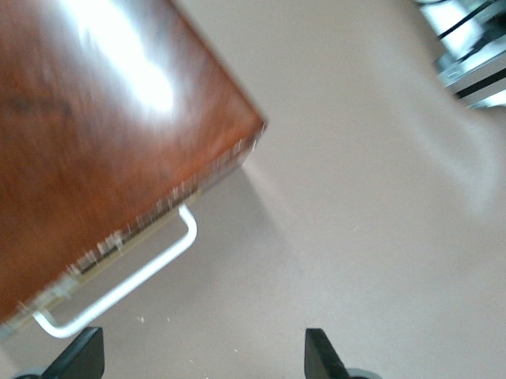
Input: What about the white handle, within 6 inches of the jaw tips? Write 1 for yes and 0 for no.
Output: 0
